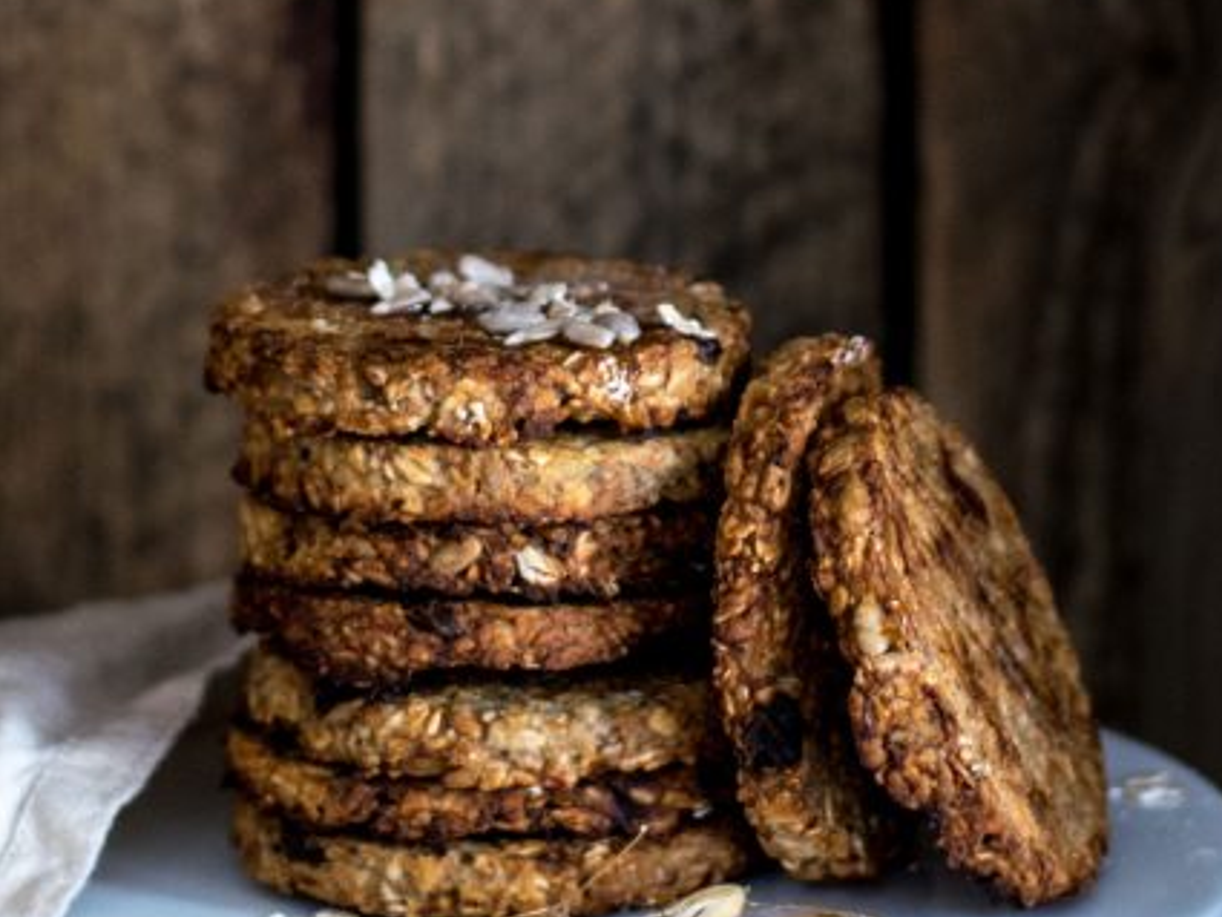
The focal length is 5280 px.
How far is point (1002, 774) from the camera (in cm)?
75.1
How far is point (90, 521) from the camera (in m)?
0.961
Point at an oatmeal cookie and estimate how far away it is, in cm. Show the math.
Location: (789, 628)
Edges: (772, 352), (812, 881)
Size in the image = √((812 − 772)² + (881 − 352)²) = 531 px
Actual size ≈ 7.5 cm
Distance = focal length × actual size / size in the image = 5280 × 7.5 / 531 = 74.6 cm
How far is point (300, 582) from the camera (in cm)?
76.0
